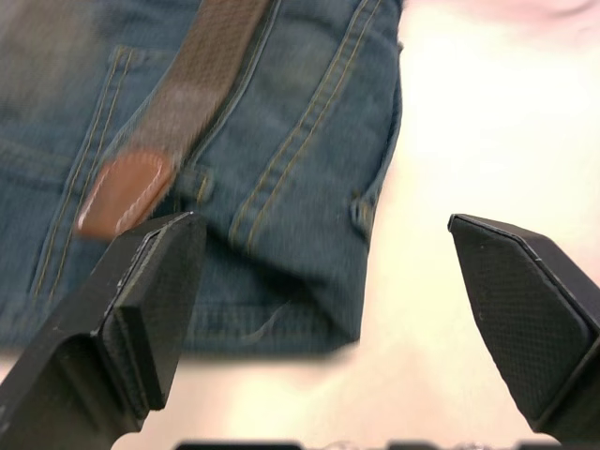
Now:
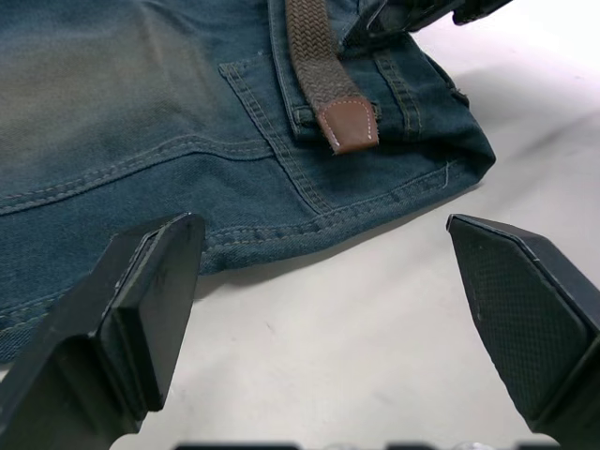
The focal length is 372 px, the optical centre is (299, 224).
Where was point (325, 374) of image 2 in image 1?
hidden
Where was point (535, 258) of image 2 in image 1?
on the gripper
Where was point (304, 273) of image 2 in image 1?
hidden
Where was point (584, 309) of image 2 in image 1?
on the gripper
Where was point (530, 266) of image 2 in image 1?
on the gripper
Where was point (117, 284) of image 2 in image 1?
on the gripper
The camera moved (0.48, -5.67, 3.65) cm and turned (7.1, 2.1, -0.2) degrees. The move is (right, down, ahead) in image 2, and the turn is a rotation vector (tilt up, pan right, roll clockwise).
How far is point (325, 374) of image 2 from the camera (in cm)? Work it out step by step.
Match in image 1: hidden, so can't triangulate
Estimated depth ≈ 16.8 cm
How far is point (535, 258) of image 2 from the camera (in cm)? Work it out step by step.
Match in image 1: it moves with the camera, so can't triangulate
Estimated depth ≈ 6.9 cm
